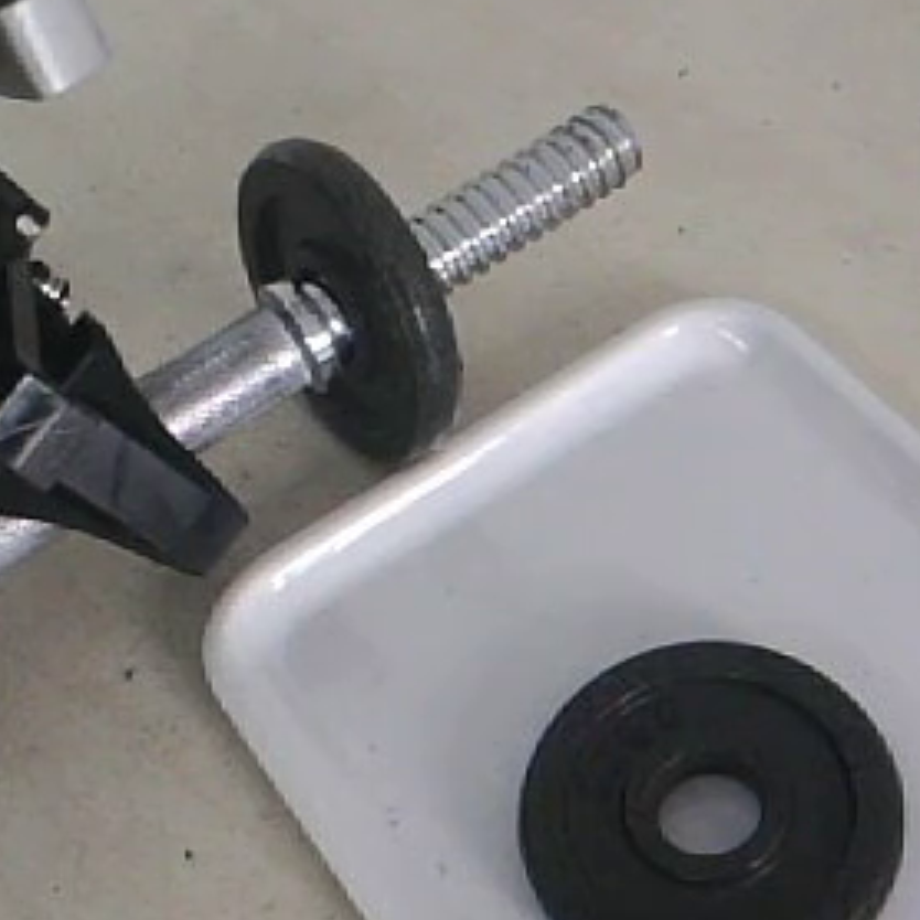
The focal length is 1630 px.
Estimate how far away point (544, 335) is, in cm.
49.4
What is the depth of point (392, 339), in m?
0.399
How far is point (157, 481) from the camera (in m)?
0.379
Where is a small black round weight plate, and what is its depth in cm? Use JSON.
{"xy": [759, 918], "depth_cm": 37.1}
